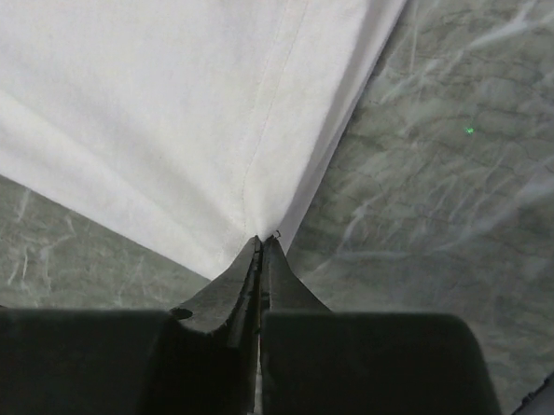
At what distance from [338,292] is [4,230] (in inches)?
7.46

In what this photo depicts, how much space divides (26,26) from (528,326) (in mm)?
243

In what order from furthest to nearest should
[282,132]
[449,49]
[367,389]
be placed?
[282,132], [449,49], [367,389]

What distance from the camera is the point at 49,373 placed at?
0.03 metres

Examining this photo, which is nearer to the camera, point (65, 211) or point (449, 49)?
point (449, 49)

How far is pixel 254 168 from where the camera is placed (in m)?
0.15

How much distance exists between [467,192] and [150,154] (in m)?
0.13

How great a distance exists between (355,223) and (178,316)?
9.8 cm

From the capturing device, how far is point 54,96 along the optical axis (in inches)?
6.14

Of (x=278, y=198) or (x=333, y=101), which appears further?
(x=278, y=198)

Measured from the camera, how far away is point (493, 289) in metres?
0.15

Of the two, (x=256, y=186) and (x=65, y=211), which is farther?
(x=65, y=211)

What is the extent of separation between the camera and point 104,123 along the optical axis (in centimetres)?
15.5

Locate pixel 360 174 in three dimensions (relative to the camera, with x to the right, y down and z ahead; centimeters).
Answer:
(3.3, -1.3, 14.3)

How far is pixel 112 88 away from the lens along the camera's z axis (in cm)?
14.6

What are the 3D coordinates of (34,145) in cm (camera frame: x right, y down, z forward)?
(-11.5, -3.0, 17.1)

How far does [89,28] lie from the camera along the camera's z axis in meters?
0.14

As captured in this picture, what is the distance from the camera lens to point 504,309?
155mm

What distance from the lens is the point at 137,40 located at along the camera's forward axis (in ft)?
0.45

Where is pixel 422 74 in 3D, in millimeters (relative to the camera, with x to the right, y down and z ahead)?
(49, -45, 122)

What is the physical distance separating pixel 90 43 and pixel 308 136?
0.303 feet

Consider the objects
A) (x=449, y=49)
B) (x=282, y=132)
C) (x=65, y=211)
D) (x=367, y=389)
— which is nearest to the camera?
(x=367, y=389)

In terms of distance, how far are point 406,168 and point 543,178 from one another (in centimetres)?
4.7
